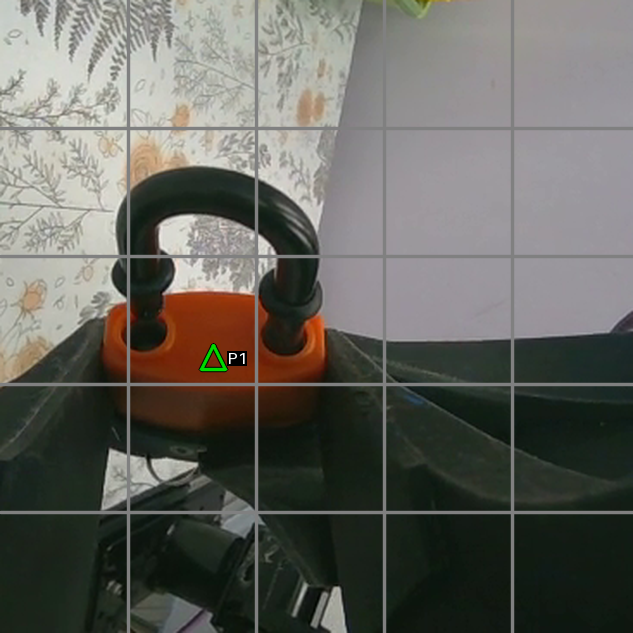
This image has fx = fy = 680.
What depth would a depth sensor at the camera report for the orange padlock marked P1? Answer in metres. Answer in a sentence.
I'd estimate 0.13 m.
